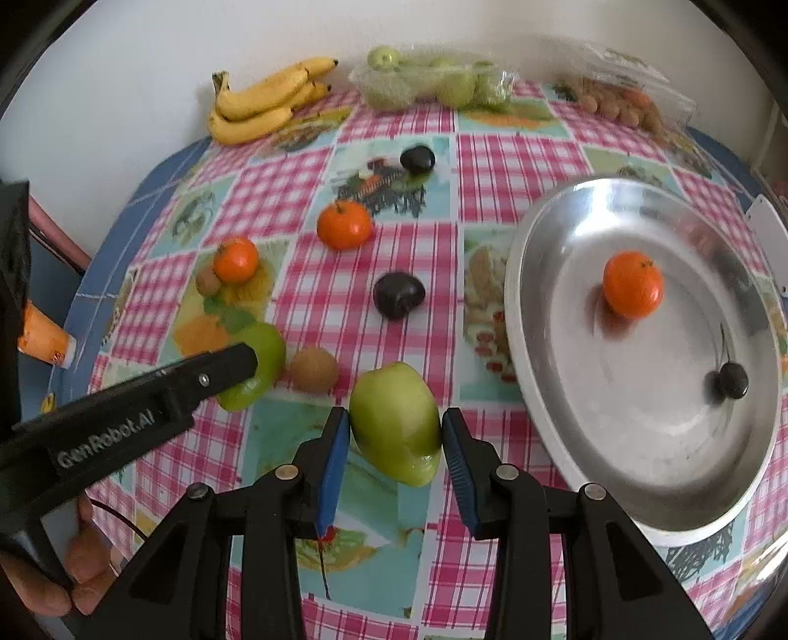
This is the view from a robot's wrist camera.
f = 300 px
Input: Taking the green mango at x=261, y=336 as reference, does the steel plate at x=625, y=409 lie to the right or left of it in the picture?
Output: right
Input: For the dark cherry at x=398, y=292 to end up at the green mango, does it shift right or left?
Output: left
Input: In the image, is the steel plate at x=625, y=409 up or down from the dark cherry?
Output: down
